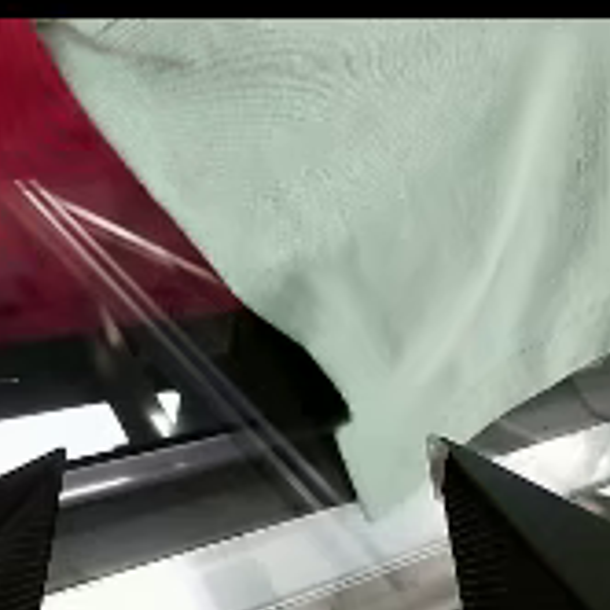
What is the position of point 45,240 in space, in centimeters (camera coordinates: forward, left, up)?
(21.6, 6.4, 1.6)

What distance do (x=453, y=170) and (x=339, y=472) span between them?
0.376ft

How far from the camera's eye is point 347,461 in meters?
0.291

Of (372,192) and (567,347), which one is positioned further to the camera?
(567,347)

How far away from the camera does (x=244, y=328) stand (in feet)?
0.873

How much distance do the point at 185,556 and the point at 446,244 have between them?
0.128 meters

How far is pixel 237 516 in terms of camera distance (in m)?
0.286

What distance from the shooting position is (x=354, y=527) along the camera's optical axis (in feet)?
1.035

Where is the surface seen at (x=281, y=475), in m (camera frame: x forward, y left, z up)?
(0.300, 0.008, -0.058)

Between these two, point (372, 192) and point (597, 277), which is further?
point (597, 277)

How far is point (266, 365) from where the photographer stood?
0.278 m

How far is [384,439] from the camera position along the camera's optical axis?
0.300 metres

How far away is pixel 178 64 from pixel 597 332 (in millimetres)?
245

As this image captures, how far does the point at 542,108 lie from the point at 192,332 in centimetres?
12.8

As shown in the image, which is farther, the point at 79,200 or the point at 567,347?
the point at 567,347

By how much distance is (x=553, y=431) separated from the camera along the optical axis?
37.3 centimetres

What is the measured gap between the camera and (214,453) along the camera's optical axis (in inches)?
11.03

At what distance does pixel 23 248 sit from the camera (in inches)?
8.41

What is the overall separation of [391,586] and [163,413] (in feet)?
0.459

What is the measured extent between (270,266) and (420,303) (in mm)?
69

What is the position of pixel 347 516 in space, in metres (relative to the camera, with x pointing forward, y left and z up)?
(0.311, -0.015, -0.075)
